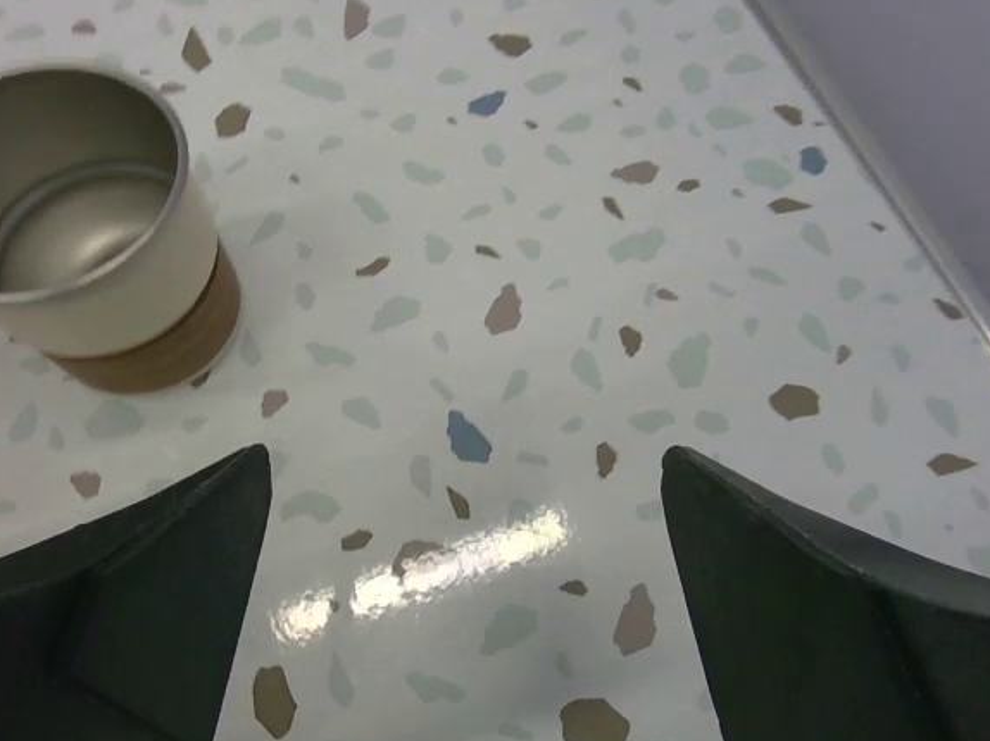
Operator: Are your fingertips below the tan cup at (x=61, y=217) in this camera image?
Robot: yes
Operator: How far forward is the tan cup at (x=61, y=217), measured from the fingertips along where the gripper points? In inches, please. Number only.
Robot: 4.1
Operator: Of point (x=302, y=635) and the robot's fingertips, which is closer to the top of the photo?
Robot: the robot's fingertips
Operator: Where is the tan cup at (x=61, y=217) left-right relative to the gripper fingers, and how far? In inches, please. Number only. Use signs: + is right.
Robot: -5.4
